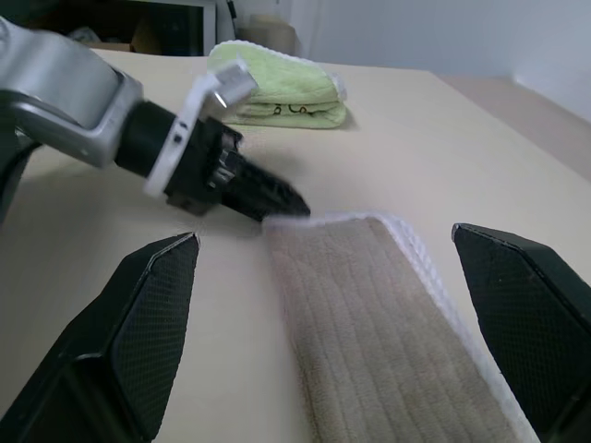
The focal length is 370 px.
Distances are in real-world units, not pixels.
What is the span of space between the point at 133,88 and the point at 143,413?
0.211 metres

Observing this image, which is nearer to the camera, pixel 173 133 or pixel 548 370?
pixel 548 370

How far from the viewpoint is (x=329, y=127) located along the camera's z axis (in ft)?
1.379

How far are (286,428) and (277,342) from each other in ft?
0.141

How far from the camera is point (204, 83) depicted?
239mm

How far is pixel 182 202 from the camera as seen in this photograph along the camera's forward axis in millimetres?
246

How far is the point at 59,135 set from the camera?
199mm

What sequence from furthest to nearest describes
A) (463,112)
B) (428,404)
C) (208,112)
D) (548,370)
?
(463,112), (208,112), (428,404), (548,370)

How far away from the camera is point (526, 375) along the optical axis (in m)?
0.071

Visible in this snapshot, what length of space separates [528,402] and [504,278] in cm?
2.4

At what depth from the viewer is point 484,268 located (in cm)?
8.7

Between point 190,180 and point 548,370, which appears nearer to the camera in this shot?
point 548,370

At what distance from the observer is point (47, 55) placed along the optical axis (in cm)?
18.9

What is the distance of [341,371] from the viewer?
18.4 cm

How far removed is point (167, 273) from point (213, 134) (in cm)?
18.1

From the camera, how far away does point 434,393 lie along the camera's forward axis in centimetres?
17.7

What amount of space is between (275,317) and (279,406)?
1.94 inches

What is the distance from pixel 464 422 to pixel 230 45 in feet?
1.421

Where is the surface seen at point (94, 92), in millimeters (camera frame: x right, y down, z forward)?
(-110, -72, 203)

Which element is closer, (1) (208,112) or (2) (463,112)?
(1) (208,112)

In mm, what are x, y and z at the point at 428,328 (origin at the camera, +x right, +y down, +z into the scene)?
(79, 61, 209)

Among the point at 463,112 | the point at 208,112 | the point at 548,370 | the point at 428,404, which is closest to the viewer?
the point at 548,370

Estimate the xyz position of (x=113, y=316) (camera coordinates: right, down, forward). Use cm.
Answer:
(-3.0, 1.6, 6.1)
